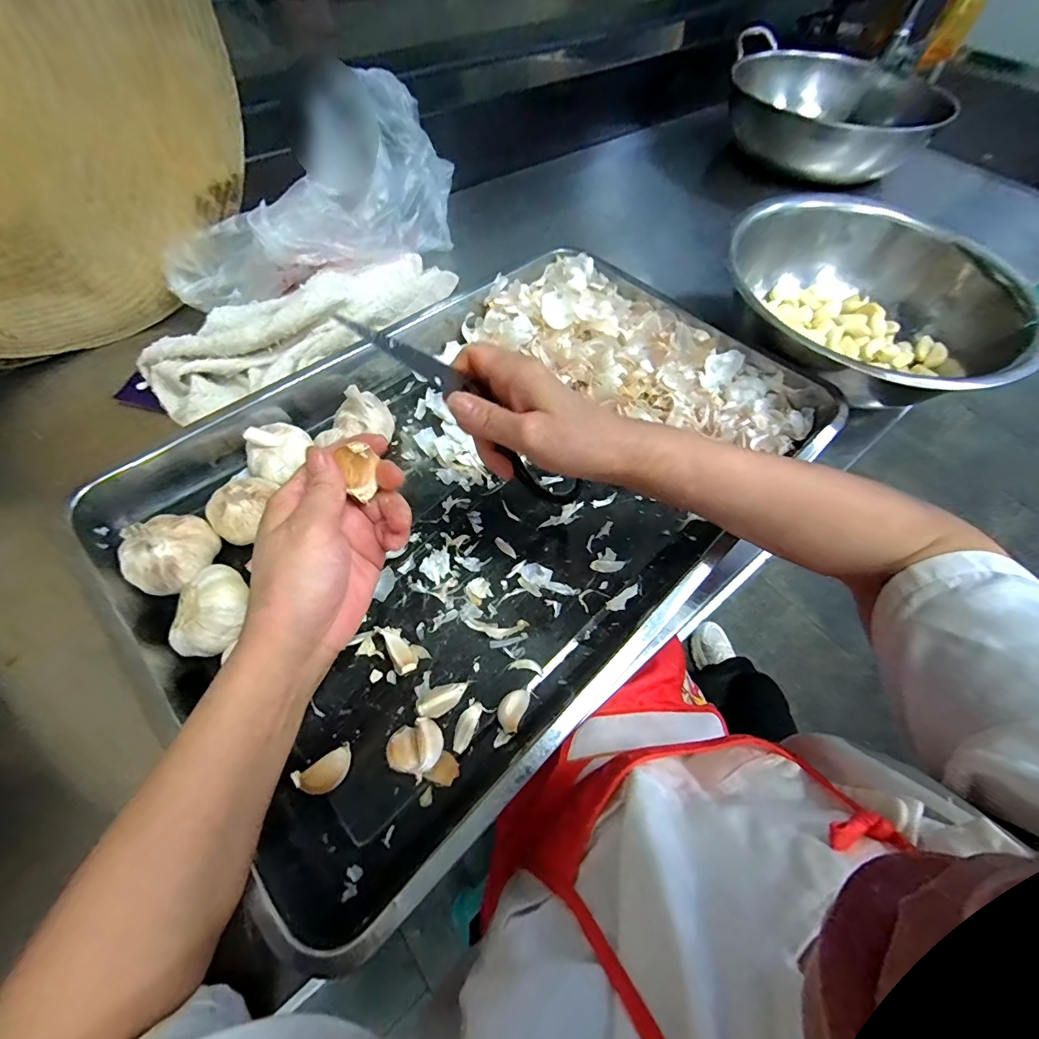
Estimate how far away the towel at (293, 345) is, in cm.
47.8
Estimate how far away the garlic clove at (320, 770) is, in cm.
29.2
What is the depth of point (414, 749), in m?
0.287
